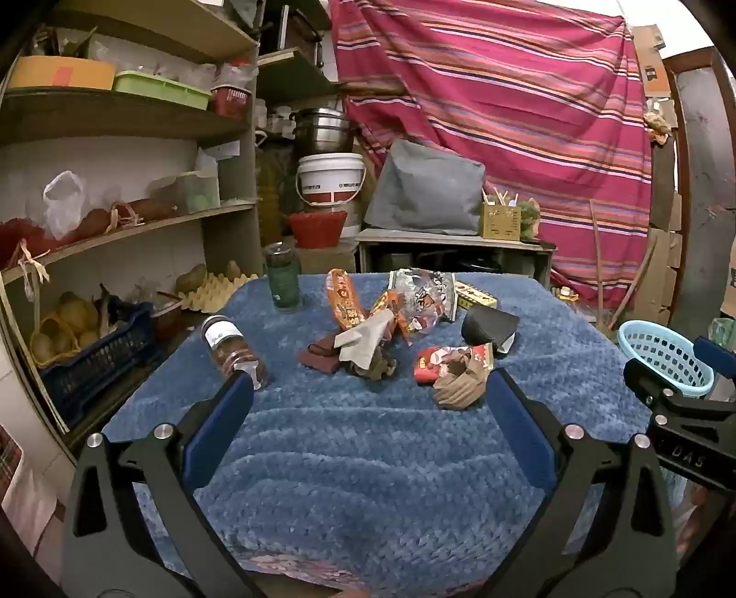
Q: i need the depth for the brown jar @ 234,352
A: 31.5 cm.
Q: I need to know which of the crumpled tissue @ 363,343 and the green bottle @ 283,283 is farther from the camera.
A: The green bottle.
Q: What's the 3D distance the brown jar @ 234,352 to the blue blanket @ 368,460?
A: 20.3 cm.
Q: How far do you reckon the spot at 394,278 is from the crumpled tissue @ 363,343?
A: 22.4 cm.
